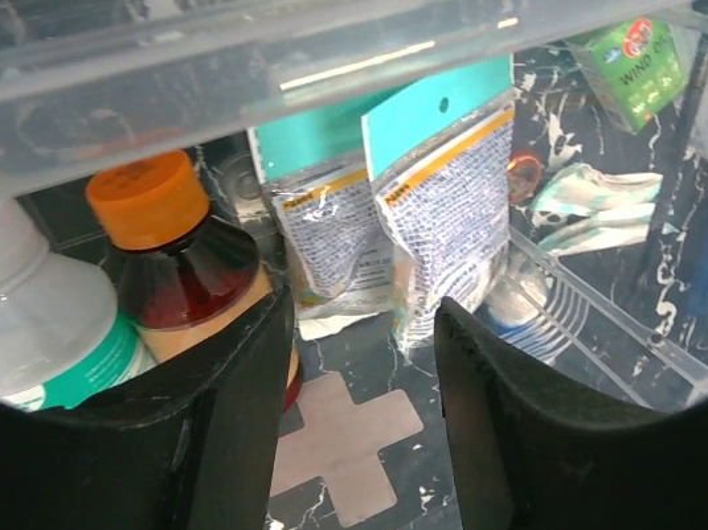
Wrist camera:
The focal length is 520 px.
Side of the gripper the packet at (437, 160) is on (as seen in the image): right
To be horizontally centred in the photo, the orange-cap bottle at (189, 275) would need to move right.
Shifting the packet at (437, 160) onto where the orange cap at (152, 200) is means going, along the camera's axes, 0.08 meters to the left, 0.01 meters down and 0.03 meters back.
compared to the white bottle at (43, 339), the packet at (437, 160) is more to the right in this shot.
The orange cap at (152, 200) is the target; the vertical direction the white bottle at (43, 339) needs to travel in the image is up.
The packet at (437, 160) is the target; the vertical direction the orange-cap bottle at (189, 275) needs to travel in the image is up.
